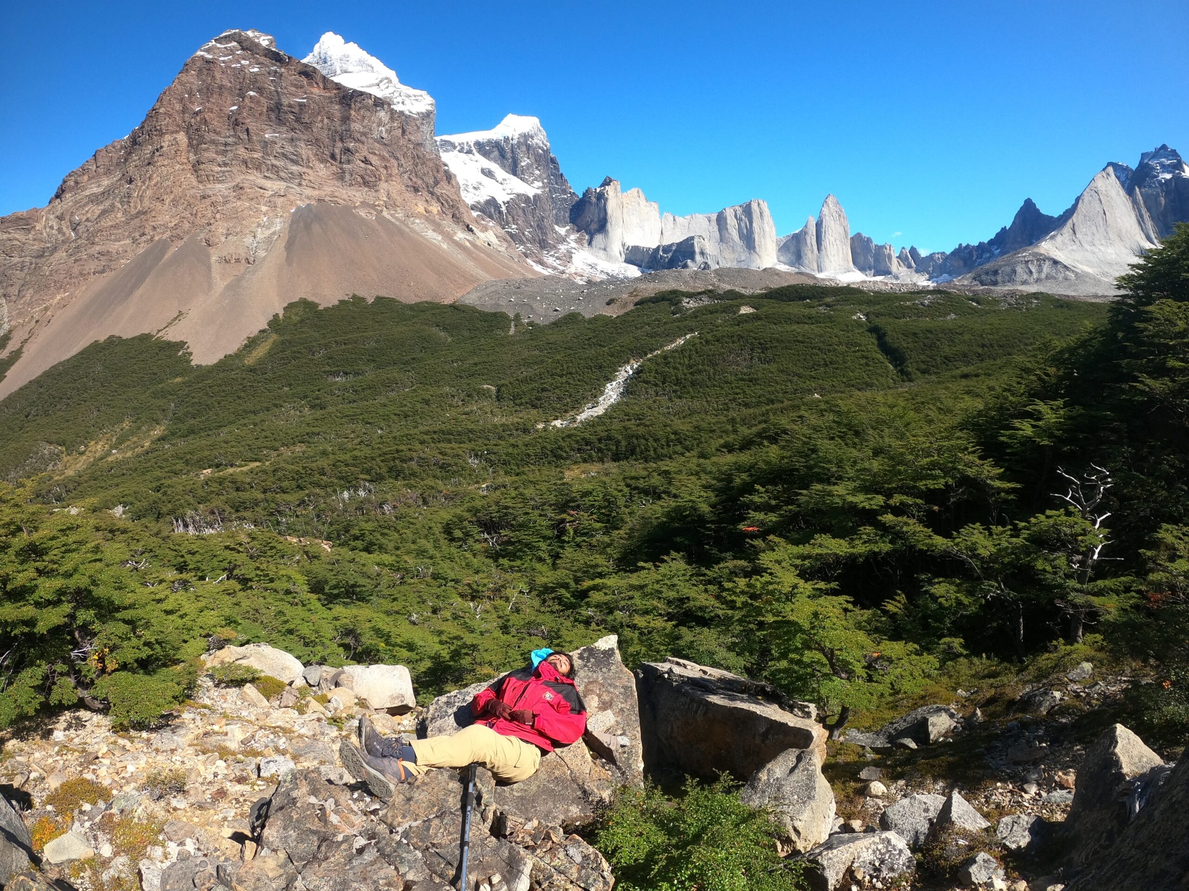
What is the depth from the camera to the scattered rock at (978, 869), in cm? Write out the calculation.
Edge pixels: (958, 873), (1005, 873)
Physical size across the view ≈ 37.5 cm
Size in pixels = 1005 − 958 = 47 px
Focal length ≈ 630 px
Distance = focal length × physical size / size in pixels = 630 × 37.5 / 47 = 502.7 cm
